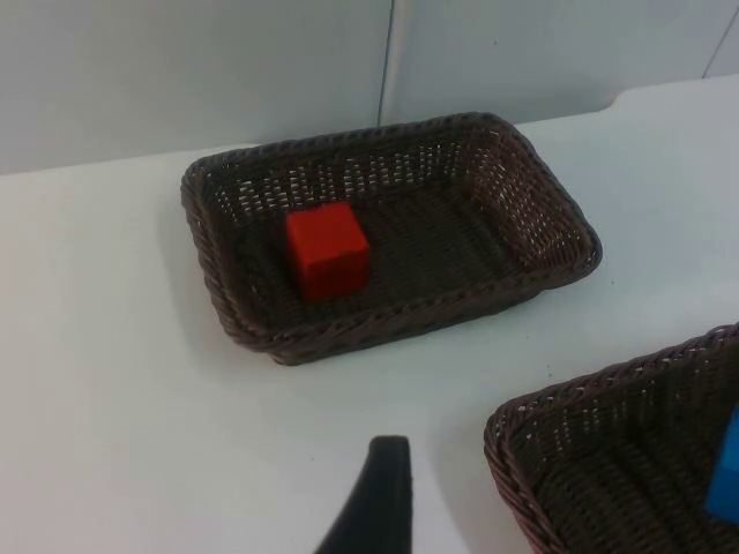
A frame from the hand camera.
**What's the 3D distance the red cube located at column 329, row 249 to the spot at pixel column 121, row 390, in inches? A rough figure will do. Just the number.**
7

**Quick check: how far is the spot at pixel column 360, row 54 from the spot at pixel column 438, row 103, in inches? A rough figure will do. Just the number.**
4

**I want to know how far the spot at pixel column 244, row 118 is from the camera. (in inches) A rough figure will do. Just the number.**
26

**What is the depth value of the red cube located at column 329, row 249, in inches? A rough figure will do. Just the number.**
20

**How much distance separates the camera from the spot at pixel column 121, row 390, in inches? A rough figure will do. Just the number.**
20

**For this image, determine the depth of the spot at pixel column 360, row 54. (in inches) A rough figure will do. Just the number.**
25

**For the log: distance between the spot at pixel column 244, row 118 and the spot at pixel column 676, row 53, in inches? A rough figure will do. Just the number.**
19

